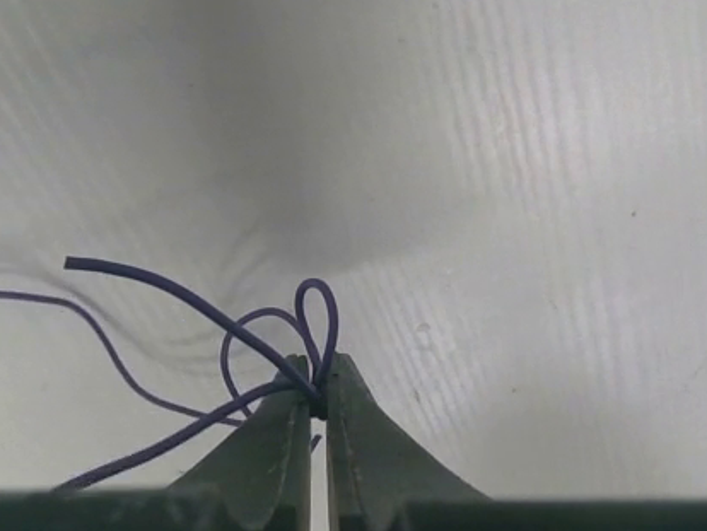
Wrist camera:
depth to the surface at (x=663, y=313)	18 centimetres
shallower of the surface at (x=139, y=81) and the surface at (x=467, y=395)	The surface at (x=139, y=81)
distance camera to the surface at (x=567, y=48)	14 centimetres
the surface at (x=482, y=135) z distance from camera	15 centimetres
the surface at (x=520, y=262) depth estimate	17 centimetres
